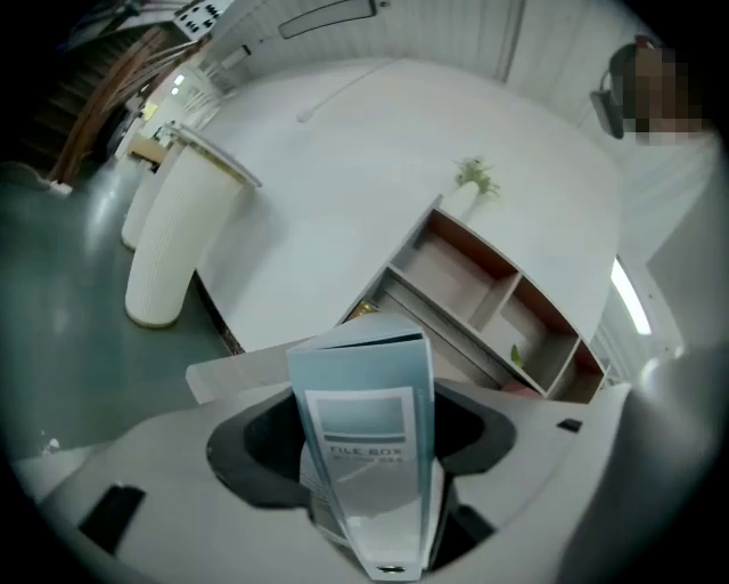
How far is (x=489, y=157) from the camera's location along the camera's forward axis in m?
0.515

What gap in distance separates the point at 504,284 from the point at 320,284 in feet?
2.004

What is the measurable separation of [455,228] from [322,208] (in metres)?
0.527

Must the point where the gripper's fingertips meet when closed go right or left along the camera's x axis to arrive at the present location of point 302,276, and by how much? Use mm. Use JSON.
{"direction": "left", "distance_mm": 248}

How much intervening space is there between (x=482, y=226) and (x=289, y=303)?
0.794 m

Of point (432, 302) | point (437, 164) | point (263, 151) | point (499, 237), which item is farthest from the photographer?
point (263, 151)

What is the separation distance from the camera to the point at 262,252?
2.395 ft

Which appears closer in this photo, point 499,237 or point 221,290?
point 499,237

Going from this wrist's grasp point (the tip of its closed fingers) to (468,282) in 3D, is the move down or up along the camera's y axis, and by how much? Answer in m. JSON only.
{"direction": "up", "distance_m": 0.097}

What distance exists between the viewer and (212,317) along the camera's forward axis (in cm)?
74.9

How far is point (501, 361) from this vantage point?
1.266 ft

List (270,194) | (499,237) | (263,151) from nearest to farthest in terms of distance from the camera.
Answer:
(499,237) → (270,194) → (263,151)

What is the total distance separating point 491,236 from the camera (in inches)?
19.94

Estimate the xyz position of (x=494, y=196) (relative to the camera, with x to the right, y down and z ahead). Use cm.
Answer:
(51.3, -38.3, 50.8)

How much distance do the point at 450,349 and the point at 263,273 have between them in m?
0.813

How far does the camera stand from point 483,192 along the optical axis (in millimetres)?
464

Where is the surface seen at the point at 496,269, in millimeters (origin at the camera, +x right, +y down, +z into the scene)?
(406, -79, 438)

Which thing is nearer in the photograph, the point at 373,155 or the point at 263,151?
the point at 373,155

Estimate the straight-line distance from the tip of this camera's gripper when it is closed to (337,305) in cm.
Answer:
51.5

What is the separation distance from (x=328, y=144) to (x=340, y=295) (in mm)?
807

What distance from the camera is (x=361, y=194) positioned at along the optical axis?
63.6 cm

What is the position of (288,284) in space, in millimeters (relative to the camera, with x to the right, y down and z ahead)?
(-304, -46, 674)

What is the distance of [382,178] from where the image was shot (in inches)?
24.46

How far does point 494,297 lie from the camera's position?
41.8cm

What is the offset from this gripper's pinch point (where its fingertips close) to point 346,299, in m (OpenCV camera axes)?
(-0.063, -0.040, 0.500)

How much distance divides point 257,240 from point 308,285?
395mm
